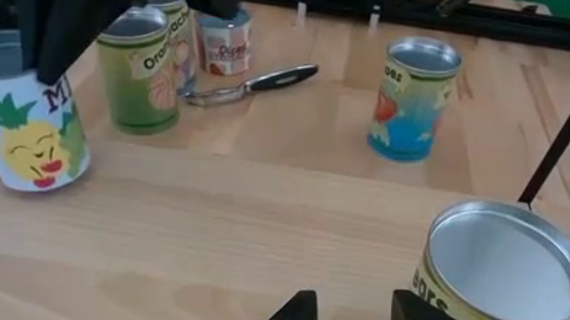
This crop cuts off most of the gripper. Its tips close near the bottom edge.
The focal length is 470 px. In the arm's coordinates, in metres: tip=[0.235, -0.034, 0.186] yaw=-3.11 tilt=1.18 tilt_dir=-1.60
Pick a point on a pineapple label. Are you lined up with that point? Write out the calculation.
Pineapple label: pixel (21, 127)
Spot straight below the gripper: below the image
Error right in the image ≈ -0.178 m
Error up in the image ≈ 0.189 m
Image right, in the arm's axes = (cos(yaw), sin(yaw)) = (cos(-3.11), sin(-3.11)) = (-1.000, -0.032)
Image up, in the arm's axes = (-sin(yaw), cos(yaw)) = (0.032, -1.000)
Move = error right × image right + error up × image up = -0.178 × (-1.000, -0.032) + 0.189 × (0.032, -1.000) = (0.184, -0.183) m
New position = tip + move = (0.235, -0.034) + (0.184, -0.183) = (0.419, -0.217) m
Length of the move = √(0.184² + (-0.183)²) = 0.260 m
Lined up (within 0.02 m)? 0.260 ≥ 0.02, so no
